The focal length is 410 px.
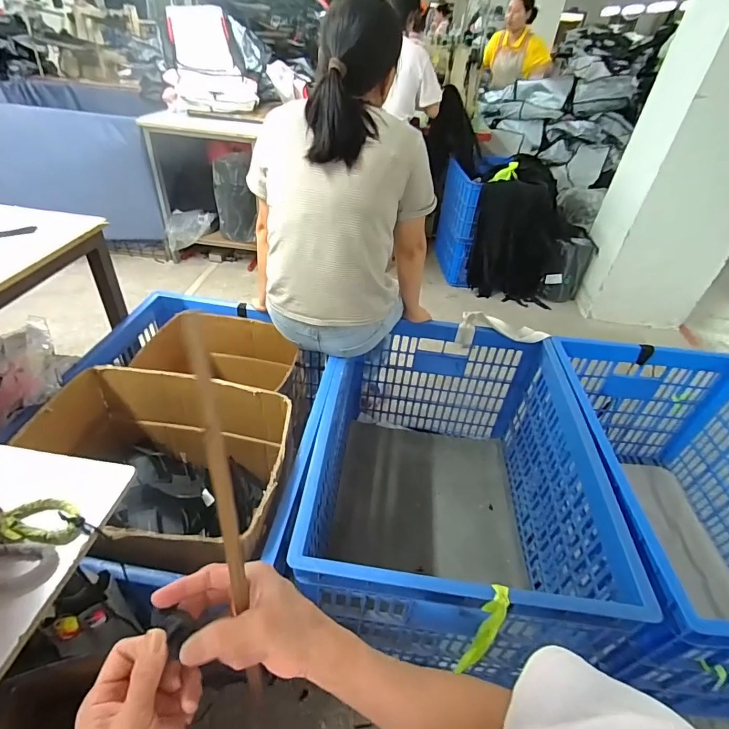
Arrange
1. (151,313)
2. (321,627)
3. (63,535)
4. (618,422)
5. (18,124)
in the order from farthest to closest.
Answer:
1. (18,124)
2. (618,422)
3. (151,313)
4. (63,535)
5. (321,627)

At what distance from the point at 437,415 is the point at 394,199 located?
2.783 ft

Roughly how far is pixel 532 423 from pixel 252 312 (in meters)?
0.929

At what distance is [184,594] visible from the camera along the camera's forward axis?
1.115 ft

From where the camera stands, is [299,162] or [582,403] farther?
[582,403]

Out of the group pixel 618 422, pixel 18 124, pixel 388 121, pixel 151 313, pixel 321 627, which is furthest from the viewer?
pixel 18 124

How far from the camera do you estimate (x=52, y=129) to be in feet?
6.661

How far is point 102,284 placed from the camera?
3.581 ft

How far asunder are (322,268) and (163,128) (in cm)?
163.8

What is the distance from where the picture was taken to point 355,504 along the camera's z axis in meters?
1.292

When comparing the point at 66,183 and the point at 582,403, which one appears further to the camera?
the point at 66,183

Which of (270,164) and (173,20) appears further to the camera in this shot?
(173,20)

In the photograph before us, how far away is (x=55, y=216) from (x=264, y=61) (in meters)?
1.845

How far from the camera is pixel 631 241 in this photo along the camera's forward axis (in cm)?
193.1

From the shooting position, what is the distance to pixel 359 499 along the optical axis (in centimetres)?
130.3

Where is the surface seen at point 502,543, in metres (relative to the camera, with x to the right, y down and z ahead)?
(0.394, 0.513, 1.184)

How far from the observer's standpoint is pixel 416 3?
184.2 cm

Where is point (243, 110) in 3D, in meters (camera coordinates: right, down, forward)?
(-0.594, -1.247, 2.033)

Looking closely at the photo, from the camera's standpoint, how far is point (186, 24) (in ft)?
7.182

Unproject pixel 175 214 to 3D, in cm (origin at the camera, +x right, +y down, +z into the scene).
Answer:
(-103.2, -82.0, 225.8)

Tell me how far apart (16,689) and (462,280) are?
7.528 ft

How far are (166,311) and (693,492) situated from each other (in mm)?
1846

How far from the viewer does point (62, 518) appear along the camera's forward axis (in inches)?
19.93
